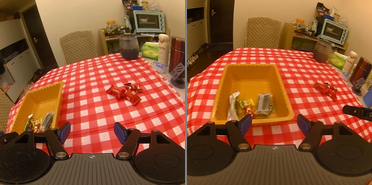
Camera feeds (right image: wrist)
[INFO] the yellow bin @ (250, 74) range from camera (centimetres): 43.3
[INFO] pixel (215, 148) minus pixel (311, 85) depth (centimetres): -43.9
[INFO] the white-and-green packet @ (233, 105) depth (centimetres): 30.4
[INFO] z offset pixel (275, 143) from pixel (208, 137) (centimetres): 21.1
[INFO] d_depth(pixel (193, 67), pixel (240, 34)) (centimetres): 33.7
